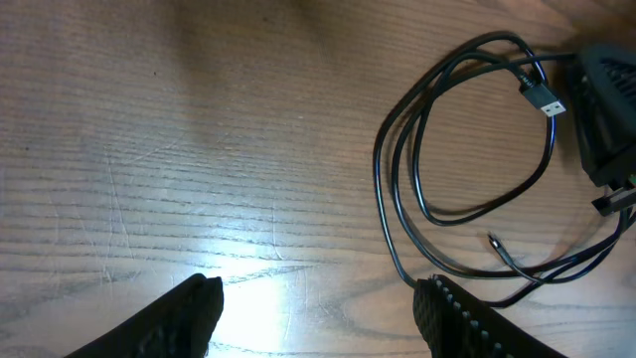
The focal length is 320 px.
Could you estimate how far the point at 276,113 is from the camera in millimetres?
185

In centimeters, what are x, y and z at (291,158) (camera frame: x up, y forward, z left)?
(1.3, 19.5, 1.7)

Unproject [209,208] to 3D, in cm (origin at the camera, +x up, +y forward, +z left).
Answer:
(-1.7, 18.9, 6.5)

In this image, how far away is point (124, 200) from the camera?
0.174 meters

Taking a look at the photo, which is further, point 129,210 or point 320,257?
point 320,257

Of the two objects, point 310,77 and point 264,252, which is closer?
point 310,77

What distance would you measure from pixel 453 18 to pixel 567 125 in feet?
0.455

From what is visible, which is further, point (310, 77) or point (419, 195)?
point (419, 195)

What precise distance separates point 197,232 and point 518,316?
30.1 centimetres

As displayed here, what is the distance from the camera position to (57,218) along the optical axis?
0.546 feet

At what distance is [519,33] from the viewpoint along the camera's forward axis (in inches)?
8.55

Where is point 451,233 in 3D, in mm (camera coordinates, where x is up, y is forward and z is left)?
(-41, 249, -101)

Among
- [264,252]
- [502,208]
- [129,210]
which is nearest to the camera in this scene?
[129,210]

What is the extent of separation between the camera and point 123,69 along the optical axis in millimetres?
157

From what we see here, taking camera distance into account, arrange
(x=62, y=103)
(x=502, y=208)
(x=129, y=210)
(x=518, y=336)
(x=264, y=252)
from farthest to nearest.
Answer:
(x=502, y=208), (x=264, y=252), (x=129, y=210), (x=62, y=103), (x=518, y=336)

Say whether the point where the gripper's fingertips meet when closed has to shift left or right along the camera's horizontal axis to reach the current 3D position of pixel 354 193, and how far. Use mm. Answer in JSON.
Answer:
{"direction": "right", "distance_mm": 23}

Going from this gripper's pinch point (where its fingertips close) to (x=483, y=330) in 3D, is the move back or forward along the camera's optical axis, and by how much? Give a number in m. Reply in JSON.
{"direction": "back", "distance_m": 0.030}

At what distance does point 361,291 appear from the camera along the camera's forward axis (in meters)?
0.239

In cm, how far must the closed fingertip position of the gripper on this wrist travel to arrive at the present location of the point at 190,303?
3.5

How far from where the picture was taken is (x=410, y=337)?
0.268 metres

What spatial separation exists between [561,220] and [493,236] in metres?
0.076

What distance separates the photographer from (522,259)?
0.925ft

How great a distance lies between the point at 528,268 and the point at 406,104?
0.658ft

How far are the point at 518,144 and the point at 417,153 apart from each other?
0.091m

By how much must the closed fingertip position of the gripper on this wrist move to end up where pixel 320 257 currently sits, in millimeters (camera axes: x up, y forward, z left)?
(-19, 125, -1)

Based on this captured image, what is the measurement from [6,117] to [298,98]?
14.0cm

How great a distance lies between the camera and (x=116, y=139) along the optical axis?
0.540 feet
